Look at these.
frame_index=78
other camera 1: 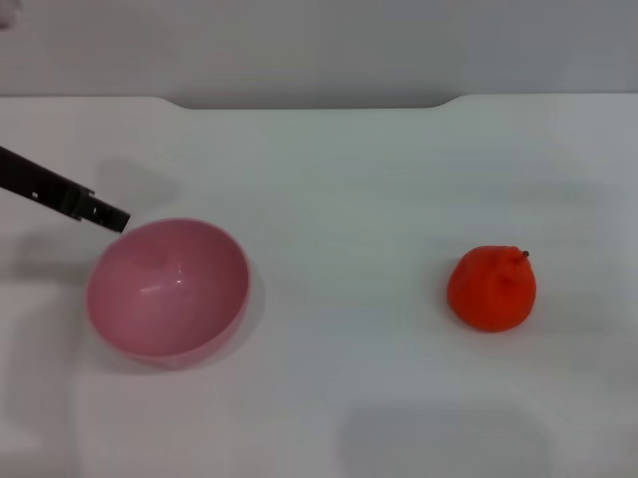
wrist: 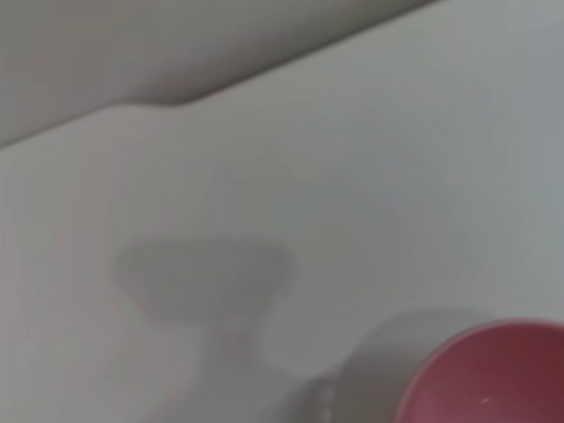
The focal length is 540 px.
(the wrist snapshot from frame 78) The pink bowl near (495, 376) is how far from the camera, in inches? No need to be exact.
The pink bowl near (495, 376) is at a depth of 12 in.
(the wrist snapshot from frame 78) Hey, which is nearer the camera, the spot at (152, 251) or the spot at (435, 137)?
Looking at the spot at (152, 251) and the spot at (435, 137), what sits nearer the lens is the spot at (152, 251).
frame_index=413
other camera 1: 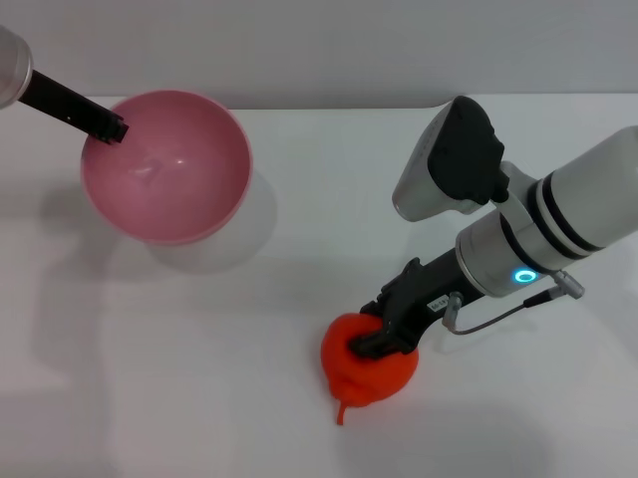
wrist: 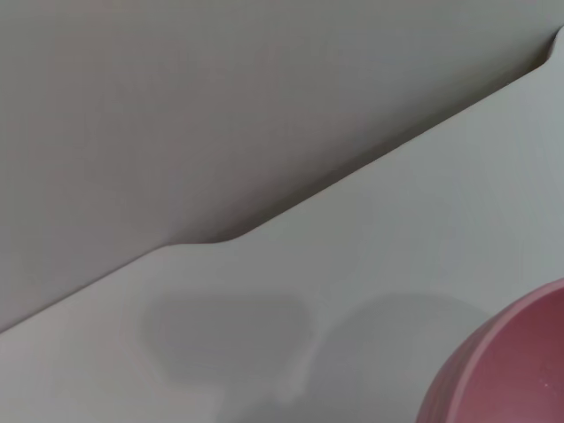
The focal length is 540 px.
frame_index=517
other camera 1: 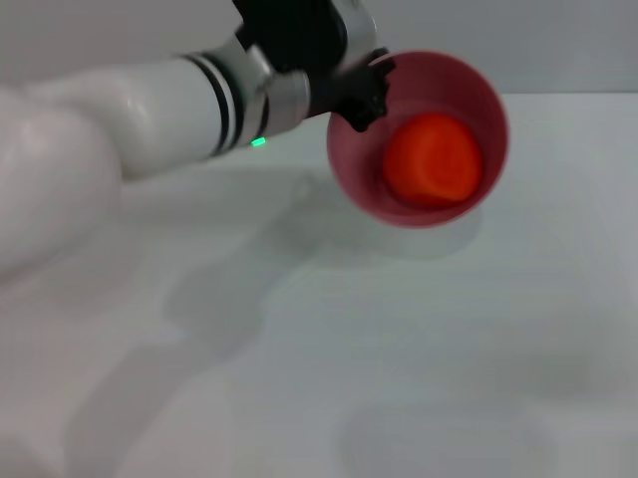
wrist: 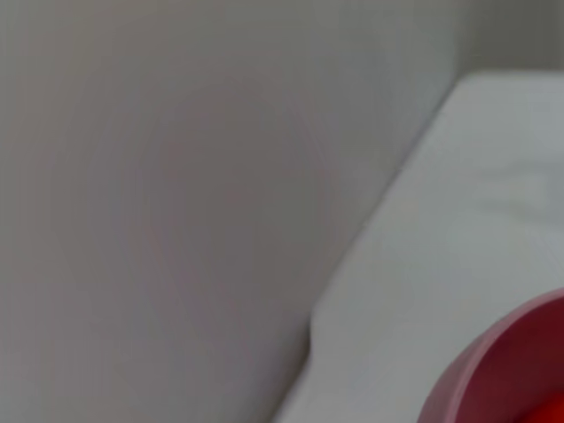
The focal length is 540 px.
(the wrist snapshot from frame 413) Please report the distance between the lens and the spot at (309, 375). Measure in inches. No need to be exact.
The spot at (309, 375) sits 13 in from the camera.
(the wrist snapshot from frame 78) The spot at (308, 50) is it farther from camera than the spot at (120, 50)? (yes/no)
yes
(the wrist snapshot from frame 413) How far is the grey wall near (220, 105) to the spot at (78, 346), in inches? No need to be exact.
The real-world distance between the grey wall near (220, 105) and the spot at (78, 346) is approximately 7 in.
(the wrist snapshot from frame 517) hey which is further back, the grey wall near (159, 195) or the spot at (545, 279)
Comparing the grey wall near (159, 195) with the spot at (545, 279), the object at greater depth is the spot at (545, 279).
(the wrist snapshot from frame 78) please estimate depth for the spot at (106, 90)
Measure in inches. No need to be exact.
The camera sees the spot at (106, 90) at a depth of 15 in.
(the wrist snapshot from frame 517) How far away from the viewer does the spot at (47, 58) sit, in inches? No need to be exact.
The camera is separated from the spot at (47, 58) by 10 in.
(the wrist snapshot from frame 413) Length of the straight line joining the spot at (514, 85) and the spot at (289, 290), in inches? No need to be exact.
The 3D distance between the spot at (514, 85) and the spot at (289, 290) comes to 10 in.
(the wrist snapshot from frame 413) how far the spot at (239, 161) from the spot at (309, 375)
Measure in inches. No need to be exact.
The segment joining the spot at (239, 161) and the spot at (309, 375) has a length of 6 in.
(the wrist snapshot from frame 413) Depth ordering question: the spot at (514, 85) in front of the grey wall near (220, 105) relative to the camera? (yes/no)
no
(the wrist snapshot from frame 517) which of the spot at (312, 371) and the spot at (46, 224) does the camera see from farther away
As for the spot at (312, 371) and the spot at (46, 224), the farther away is the spot at (312, 371).
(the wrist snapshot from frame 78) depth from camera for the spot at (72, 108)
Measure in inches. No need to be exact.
In camera coordinates, the spot at (72, 108) has a depth of 15 in.
